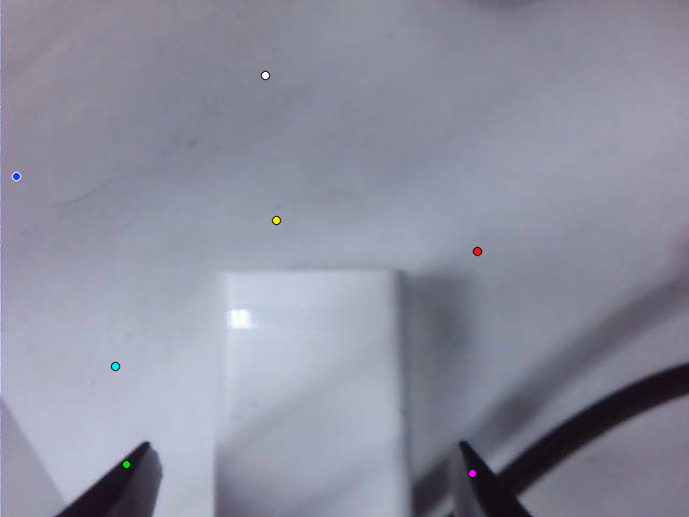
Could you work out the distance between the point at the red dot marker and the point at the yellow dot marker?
0.057m.

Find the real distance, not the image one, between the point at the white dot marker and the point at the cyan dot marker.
0.096m.

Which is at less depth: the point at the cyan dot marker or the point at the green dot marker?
The point at the green dot marker.

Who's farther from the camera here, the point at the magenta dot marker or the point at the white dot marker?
The point at the white dot marker.

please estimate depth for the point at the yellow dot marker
0.141m.

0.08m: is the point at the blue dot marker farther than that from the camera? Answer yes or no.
Yes.

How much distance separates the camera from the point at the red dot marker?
0.133m.

